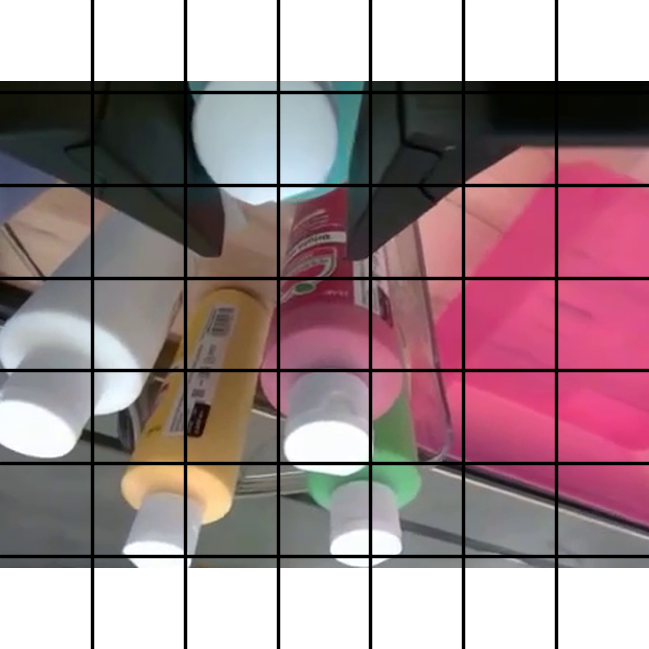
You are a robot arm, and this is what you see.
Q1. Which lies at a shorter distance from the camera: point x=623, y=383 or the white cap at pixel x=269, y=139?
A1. The white cap at pixel x=269, y=139

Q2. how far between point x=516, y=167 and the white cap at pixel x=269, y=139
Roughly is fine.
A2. 22 centimetres

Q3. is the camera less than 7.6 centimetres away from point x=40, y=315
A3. No

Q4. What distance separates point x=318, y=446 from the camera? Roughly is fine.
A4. 14 centimetres

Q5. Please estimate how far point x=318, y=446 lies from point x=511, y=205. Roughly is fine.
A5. 20 centimetres

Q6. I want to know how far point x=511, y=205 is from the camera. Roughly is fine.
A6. 27 centimetres

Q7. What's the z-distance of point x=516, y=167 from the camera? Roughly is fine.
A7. 25 centimetres

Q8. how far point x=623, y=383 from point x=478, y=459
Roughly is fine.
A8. 14 centimetres

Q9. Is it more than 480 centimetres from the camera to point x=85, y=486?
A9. No

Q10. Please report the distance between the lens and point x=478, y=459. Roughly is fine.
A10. 31 centimetres

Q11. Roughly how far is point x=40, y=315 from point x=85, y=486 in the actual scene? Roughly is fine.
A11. 222 centimetres

